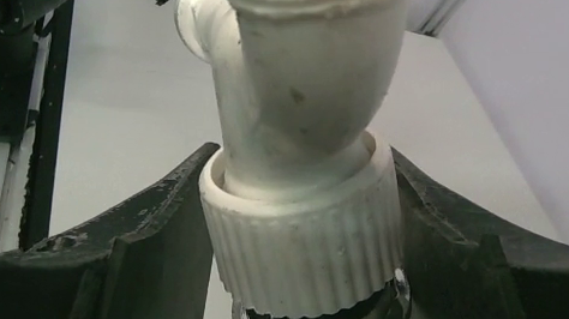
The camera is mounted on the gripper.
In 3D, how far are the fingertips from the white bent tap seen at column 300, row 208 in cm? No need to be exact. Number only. 6
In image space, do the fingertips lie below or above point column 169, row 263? above
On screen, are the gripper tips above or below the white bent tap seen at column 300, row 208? above
